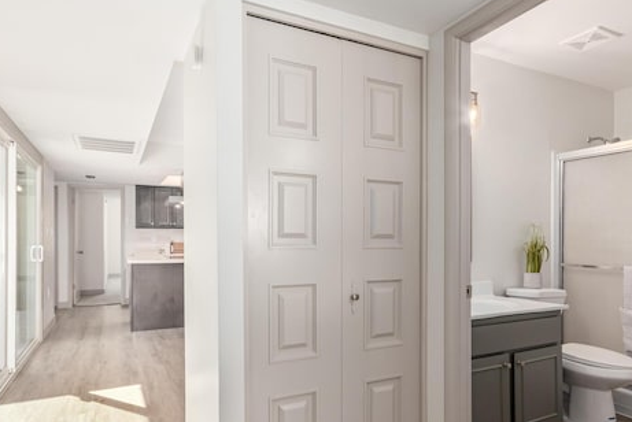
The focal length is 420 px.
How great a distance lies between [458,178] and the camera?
6.64 ft

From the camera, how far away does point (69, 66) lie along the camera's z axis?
265 centimetres

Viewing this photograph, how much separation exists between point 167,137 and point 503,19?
353 centimetres

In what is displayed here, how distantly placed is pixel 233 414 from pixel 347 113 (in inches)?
55.9

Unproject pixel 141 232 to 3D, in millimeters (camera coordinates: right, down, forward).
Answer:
(-3340, 421, 8068)

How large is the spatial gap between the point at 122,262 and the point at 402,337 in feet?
24.3

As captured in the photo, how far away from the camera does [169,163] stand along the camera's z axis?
5926 mm

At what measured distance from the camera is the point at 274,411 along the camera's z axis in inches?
70.3

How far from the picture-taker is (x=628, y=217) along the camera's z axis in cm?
308

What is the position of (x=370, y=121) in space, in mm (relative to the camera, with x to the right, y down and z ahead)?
(266, -433, 2088)

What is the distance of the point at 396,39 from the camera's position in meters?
2.15

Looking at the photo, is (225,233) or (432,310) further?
(432,310)

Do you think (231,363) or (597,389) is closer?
(231,363)

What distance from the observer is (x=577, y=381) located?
8.80 feet

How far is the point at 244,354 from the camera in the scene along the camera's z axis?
1.71 meters

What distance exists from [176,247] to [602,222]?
6636 mm

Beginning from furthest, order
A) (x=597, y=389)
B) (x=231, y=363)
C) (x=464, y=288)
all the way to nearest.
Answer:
1. (x=597, y=389)
2. (x=464, y=288)
3. (x=231, y=363)

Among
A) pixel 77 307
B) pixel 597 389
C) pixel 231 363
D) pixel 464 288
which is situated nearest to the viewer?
pixel 231 363

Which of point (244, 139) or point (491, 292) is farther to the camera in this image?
point (491, 292)

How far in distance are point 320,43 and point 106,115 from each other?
2.48 metres

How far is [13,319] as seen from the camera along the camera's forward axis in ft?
12.3

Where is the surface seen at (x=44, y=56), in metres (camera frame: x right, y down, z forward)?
(-1.58, -0.89, 2.51)

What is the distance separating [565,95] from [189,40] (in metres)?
2.93
